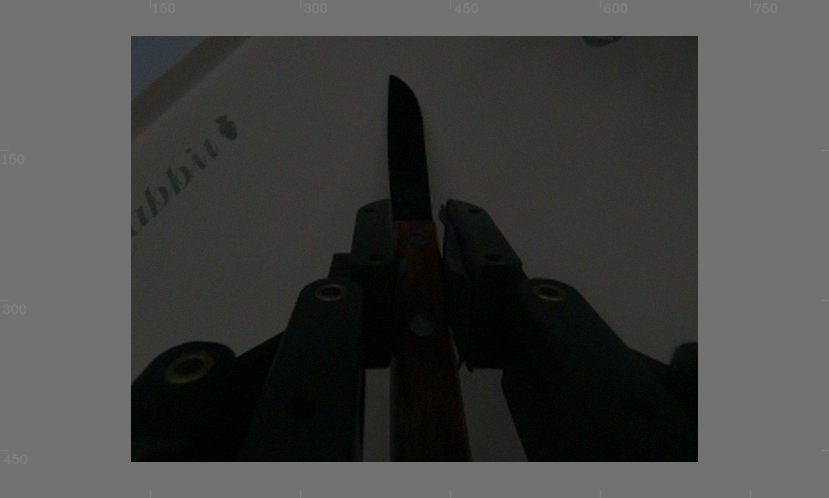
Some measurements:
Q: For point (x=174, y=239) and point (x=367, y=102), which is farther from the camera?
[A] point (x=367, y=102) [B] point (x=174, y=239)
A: A
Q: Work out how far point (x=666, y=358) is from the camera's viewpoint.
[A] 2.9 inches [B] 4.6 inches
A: B
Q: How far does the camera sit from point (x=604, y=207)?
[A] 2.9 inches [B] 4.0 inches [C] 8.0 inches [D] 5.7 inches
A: D
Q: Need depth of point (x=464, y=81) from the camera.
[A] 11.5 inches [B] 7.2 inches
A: B
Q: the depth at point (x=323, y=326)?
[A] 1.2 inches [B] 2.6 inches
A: B
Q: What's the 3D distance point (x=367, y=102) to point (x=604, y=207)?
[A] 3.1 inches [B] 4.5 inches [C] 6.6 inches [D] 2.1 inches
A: B
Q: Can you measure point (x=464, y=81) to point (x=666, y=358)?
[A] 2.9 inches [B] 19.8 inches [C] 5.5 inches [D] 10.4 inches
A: C
